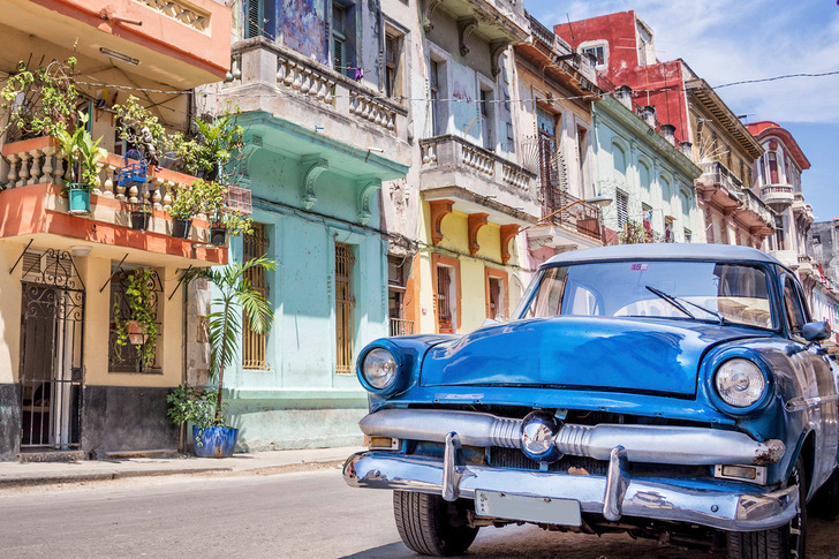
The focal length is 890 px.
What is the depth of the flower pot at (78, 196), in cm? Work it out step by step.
Edges: (79, 183), (79, 213)
Actual span: about 36.1 cm
Span in pixels = 213 - 183 = 30 px
Distance from the camera = focal length * actual span / span in pixels = 890 * 36.1 / 30 = 1071.0 cm
